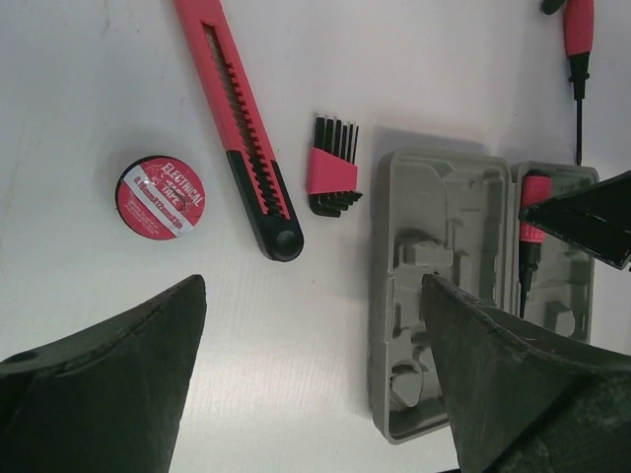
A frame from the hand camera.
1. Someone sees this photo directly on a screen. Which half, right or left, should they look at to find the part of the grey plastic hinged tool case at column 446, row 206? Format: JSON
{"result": "right"}
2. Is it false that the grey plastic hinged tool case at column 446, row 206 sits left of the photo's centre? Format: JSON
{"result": "yes"}
